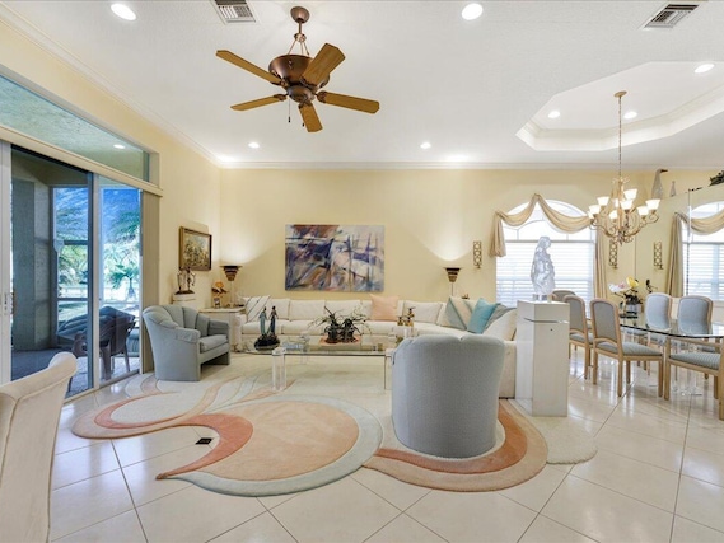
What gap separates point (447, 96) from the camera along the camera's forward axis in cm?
352

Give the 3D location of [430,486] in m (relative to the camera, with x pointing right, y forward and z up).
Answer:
(0.42, 1.92, -1.30)

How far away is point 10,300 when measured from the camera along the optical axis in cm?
281

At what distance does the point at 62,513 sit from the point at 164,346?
88.0 inches

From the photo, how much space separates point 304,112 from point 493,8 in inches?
62.8

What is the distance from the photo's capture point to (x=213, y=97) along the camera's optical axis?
12.3 feet

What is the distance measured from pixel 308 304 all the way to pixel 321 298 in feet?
1.22

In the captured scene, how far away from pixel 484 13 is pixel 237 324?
15.8ft

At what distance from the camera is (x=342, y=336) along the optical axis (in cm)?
388

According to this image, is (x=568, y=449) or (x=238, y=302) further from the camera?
(x=238, y=302)

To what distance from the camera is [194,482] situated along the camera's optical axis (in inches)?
79.5

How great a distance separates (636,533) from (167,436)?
3.08 metres

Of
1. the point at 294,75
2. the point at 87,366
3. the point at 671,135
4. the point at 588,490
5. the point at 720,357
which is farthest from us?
the point at 671,135

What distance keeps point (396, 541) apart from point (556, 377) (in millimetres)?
2059

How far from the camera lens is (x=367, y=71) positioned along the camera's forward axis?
3141 millimetres

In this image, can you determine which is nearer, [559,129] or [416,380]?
[416,380]

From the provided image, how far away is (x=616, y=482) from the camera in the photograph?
194 cm

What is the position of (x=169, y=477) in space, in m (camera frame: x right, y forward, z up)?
(-1.19, 2.08, -1.29)

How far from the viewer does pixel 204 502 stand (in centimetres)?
186

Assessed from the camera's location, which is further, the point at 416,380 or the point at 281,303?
the point at 281,303

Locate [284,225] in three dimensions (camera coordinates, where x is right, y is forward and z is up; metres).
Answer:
(-1.42, 6.07, 0.85)

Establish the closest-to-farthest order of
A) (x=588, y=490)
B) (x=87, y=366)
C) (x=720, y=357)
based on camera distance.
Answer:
(x=588, y=490), (x=720, y=357), (x=87, y=366)

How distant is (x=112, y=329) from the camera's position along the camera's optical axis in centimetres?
395
